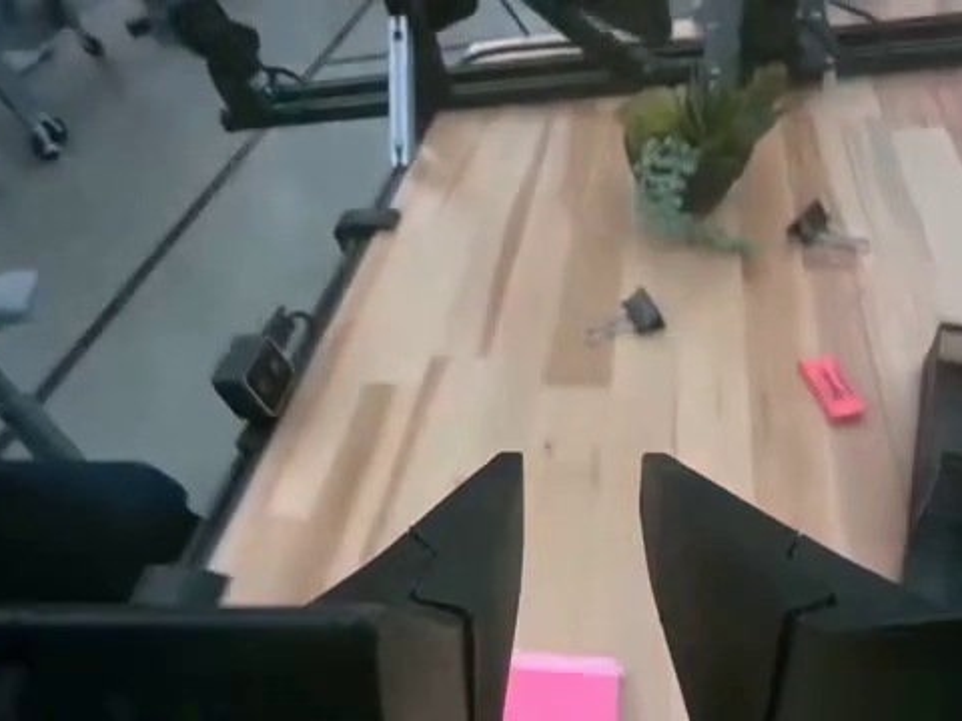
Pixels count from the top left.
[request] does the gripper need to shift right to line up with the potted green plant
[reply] yep
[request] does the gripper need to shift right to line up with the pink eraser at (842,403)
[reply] yep
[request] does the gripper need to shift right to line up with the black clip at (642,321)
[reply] yep
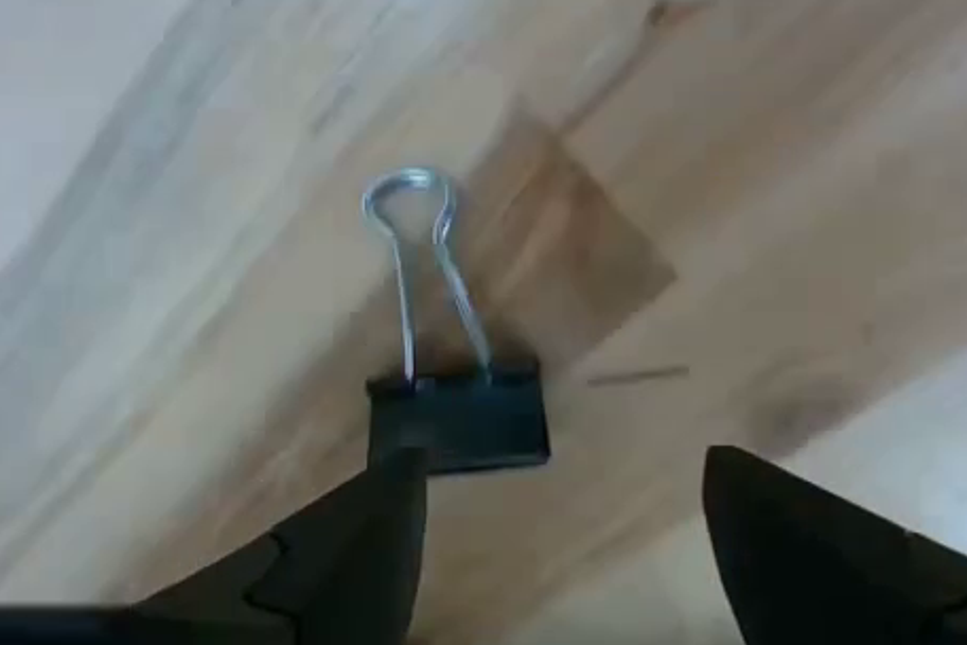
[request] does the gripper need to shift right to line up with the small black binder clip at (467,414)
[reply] nope
